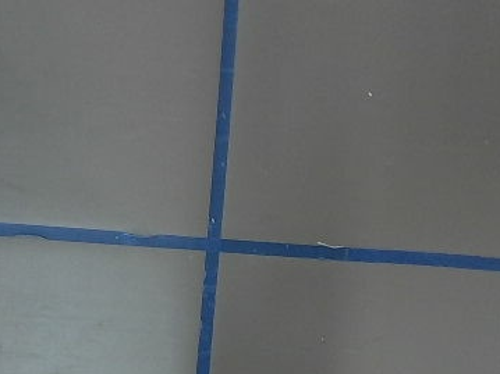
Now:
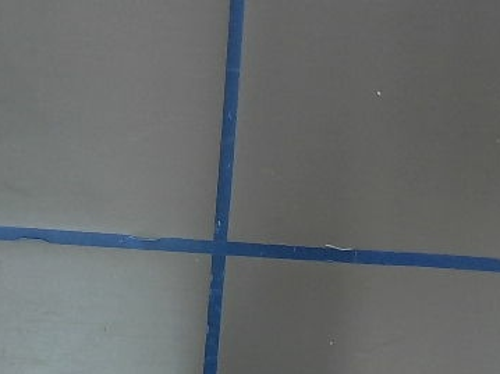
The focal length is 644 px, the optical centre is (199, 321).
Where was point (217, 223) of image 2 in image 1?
[211, 220]
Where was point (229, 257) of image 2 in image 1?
[222, 254]
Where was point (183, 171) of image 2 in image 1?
[177, 169]
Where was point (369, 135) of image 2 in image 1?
[361, 135]
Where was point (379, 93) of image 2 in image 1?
[370, 94]
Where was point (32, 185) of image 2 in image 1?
[29, 182]
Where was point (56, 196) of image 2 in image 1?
[53, 193]
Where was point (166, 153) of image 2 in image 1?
[161, 151]
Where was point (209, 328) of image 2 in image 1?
[203, 324]
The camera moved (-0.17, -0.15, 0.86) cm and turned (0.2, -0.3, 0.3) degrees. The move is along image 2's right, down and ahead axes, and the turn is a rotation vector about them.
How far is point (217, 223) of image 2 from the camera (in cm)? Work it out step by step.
Match in image 1: (211, 220)
Lens distortion: small
Without the rotation = (211, 220) rotated by (-0.2, 0.3, -0.3) degrees = (214, 222)
Shift in x = 214 − 217 = -3 px, too small to triangulate
Depth by eye ≈ 45.9 cm
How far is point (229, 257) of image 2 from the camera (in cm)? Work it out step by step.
Match in image 1: (222, 254)
Lens distortion: small
Without the rotation = (222, 254) rotated by (-0.2, 0.3, -0.3) degrees = (225, 256)
Shift in x = 225 − 229 = -4 px, too small to triangulate
Depth by eye ≈ 46.3 cm
